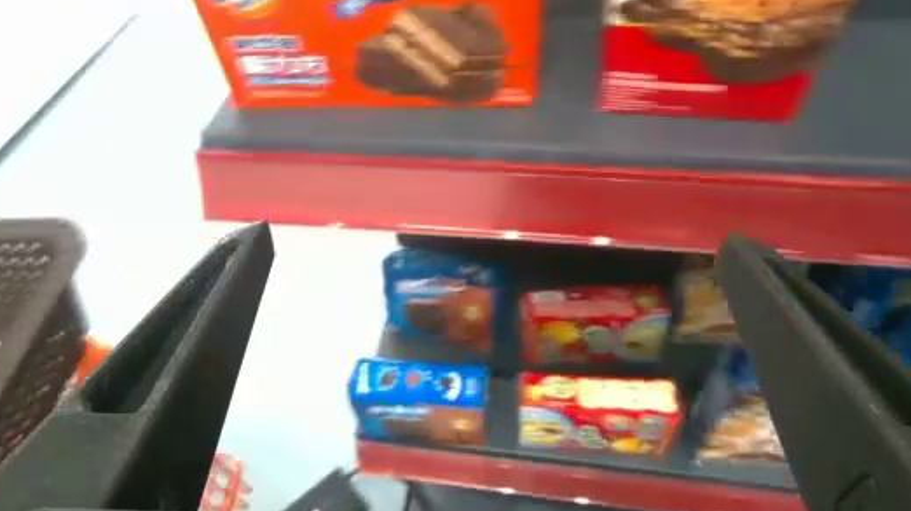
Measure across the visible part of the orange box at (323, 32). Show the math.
Actual size: about 16.8 cm
Edges: (208, 32), (538, 32)
Size in the image = 538 - 208 = 330 px
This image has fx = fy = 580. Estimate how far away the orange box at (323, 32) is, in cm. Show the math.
Depth = focal length * actual size / size in the image = 580 * 16.8 / 330 = 29.5 cm
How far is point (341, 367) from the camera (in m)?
1.231
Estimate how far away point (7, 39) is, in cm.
160.1
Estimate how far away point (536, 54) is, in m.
0.282
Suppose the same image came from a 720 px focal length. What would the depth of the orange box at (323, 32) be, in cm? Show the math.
Depth = focal length * actual size / size in the image = 720 * 16.8 / 330 = 36.7 cm
